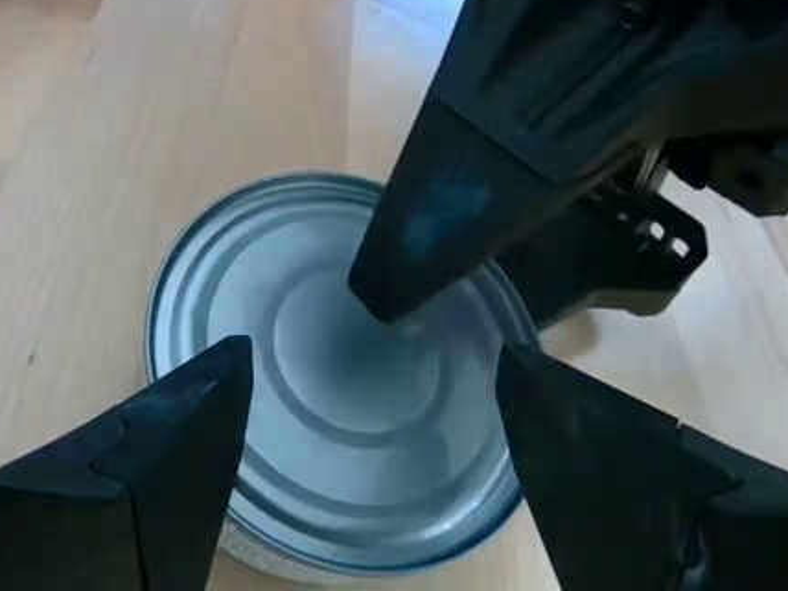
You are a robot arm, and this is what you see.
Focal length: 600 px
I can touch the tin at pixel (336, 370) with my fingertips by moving 6 mm to the left, 2 mm down and 4 mm forward.
